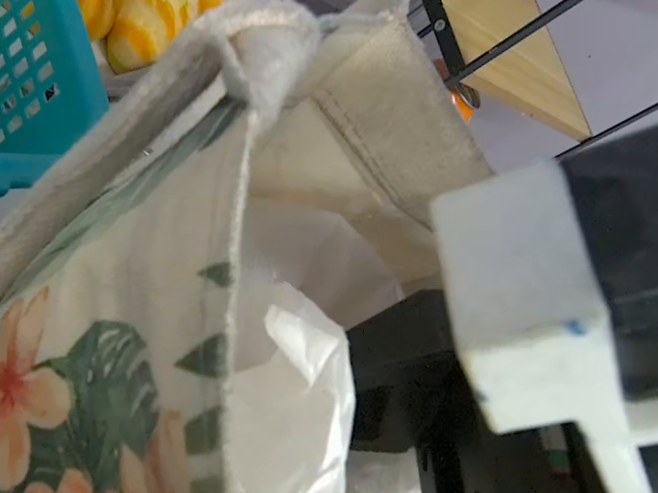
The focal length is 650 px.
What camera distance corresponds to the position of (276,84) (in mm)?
113

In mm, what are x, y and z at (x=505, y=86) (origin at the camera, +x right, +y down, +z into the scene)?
(128, -112, 542)

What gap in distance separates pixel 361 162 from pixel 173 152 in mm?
99

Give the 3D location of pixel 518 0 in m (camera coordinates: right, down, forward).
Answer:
(0.174, -0.220, 0.695)

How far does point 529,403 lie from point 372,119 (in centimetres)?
9.9

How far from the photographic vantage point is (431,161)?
0.202 m

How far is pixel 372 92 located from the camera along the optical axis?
0.183 m

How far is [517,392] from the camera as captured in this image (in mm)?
107

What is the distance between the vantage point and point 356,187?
20.5cm

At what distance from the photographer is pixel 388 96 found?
185 mm

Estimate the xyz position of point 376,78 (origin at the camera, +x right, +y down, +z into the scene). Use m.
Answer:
(0.011, -0.041, 0.180)

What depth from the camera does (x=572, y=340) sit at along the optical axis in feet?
0.313

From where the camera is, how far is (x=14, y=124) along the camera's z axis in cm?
29.9

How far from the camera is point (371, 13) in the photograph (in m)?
0.170
